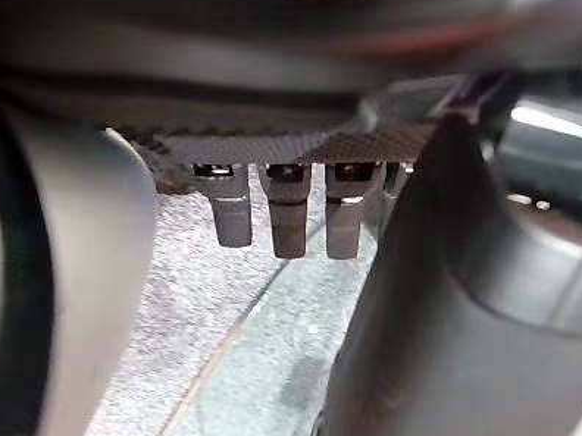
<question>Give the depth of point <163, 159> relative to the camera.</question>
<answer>3.6 inches</answer>
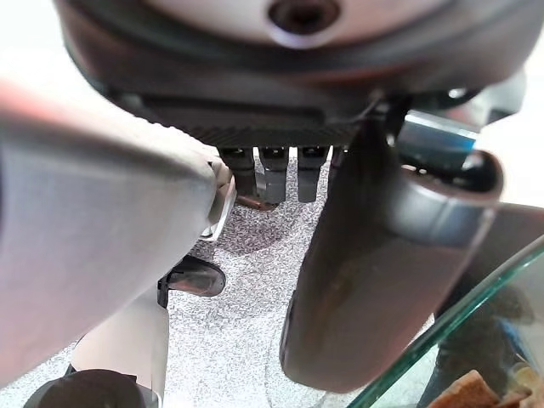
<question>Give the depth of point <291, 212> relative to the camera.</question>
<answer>21.1 inches</answer>
